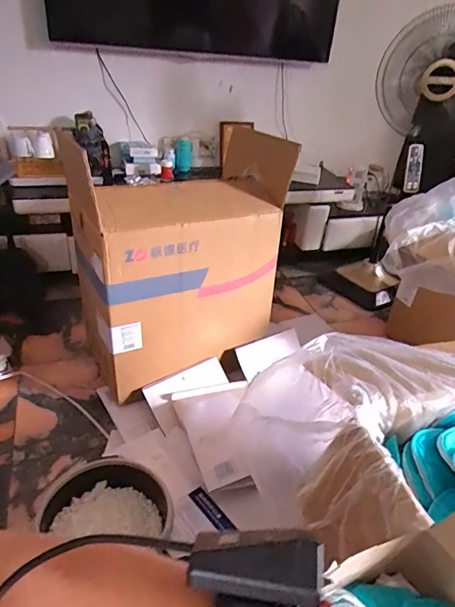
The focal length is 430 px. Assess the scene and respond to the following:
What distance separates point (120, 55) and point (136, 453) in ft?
4.613

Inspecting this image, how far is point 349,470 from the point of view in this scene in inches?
24.79

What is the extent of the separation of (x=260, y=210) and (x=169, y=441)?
2.305 feet

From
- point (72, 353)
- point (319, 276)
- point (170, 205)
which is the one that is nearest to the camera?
point (170, 205)

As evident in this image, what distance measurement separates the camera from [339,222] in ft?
6.935

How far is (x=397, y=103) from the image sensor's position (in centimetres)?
179.0

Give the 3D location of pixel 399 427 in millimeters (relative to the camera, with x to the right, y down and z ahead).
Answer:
(280, 202, 704)

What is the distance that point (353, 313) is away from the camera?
184.3 centimetres

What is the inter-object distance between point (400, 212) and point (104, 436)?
1.162 meters

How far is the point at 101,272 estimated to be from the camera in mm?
1060

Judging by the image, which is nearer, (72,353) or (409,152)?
(72,353)

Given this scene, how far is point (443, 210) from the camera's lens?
1396mm

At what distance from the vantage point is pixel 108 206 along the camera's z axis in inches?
44.40

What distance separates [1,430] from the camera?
1.191 metres

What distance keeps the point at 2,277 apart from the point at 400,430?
1.462 meters

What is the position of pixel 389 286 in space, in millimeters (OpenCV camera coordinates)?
(712, -76, 1898)

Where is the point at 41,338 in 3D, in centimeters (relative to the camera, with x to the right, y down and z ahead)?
(-63.9, 12.1, 148.3)

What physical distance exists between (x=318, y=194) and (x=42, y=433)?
1.487m

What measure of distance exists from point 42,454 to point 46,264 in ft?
2.575

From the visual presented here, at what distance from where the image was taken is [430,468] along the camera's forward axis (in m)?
0.634

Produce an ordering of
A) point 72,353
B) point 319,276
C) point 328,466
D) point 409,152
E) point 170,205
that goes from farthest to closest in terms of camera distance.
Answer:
point 319,276, point 409,152, point 72,353, point 170,205, point 328,466

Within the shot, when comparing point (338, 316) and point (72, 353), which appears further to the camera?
point (338, 316)

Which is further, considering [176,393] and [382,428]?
[176,393]
